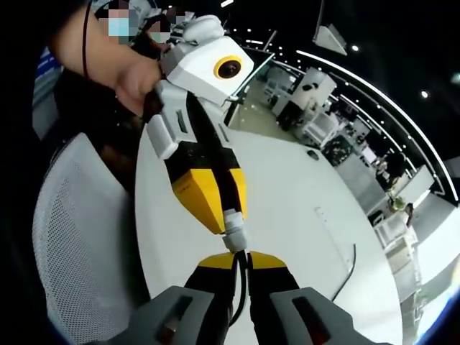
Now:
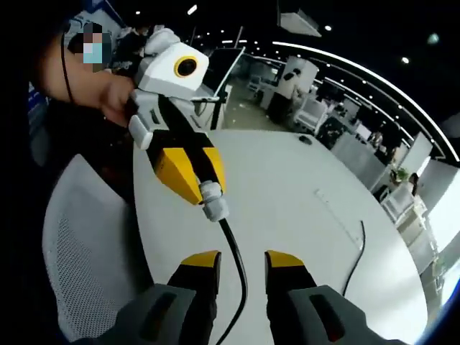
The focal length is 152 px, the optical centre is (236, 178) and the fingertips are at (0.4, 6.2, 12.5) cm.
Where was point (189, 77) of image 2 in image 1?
[227, 81]
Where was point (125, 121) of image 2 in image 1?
[139, 110]
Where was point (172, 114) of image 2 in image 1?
[200, 121]
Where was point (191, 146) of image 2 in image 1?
[218, 167]
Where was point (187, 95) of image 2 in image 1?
[219, 99]
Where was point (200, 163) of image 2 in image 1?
[226, 187]
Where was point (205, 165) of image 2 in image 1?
[230, 190]
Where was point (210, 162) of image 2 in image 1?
[236, 187]
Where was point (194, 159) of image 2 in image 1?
[220, 182]
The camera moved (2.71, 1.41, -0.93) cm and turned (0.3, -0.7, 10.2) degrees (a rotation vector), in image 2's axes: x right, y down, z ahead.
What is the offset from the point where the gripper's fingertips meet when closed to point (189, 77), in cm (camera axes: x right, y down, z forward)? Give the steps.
Same point in image 1: (227, 81)
Lens distortion: too large to triangulate
Estimated depth ≈ 14.2 cm
Right of the camera ≈ -5.5 cm
Down from the camera ≈ -11.6 cm
Offset = (right, down, depth) − fingertips = (-5.5, -11.6, 14.2) − (0.4, 6.2, 12.5) = (-5.9, -17.8, 1.7) cm
Between the fingers? no
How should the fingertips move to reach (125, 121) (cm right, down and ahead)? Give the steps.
Same point in image 1: (139, 110)
Lens distortion: too large to triangulate
Estimated depth ≈ 14.1 cm
Right of the camera ≈ -13.7 cm
Down from the camera ≈ -7.0 cm
Offset = (right, down, depth) − fingertips = (-13.7, -7.0, 14.1) − (0.4, 6.2, 12.5) = (-14.1, -13.2, 1.6) cm
Between the fingers? no
